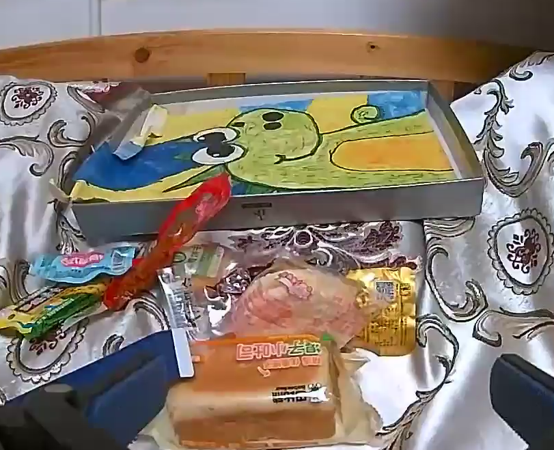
Input: distance from camera to the spot at pixel (486, 354)?
Output: 29.5 cm
Input: Please compute the straight-line distance between the spot at pixel (354, 134) and the spot at pixel (330, 114).
Output: 5.8 cm
Input: Straight-line distance, the spot at pixel (73, 16) to the spot at pixel (544, 183)?
Output: 63.5 cm
Input: Work out how far the spot at pixel (354, 134) is from the camera's viewpoint.
Output: 53.2 cm
Input: How far is the spot at pixel (522, 22) from me, looking through this camera?
Output: 60.1 cm
Input: Next: the spot at pixel (544, 183) or the spot at pixel (330, 114), which is closer to the camera?
Output: the spot at pixel (544, 183)
